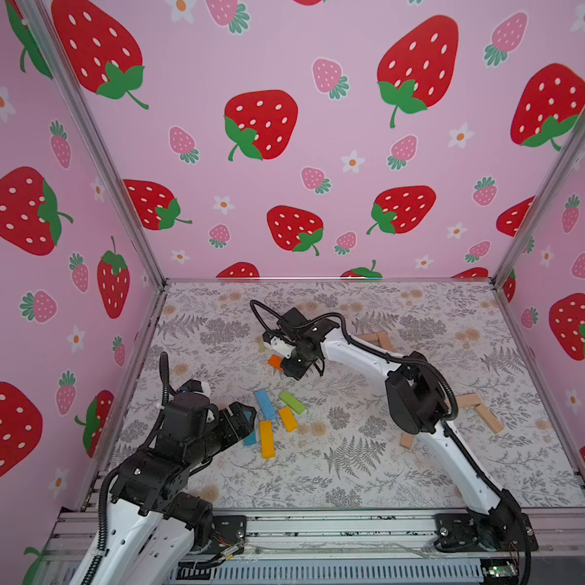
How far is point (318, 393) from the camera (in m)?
0.97
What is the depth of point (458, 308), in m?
1.16
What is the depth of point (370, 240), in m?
1.15
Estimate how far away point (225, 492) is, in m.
0.81
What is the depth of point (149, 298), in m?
1.23
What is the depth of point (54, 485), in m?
0.77
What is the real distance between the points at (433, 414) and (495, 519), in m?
0.22
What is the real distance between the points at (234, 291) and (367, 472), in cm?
70.0
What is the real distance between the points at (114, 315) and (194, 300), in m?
0.25
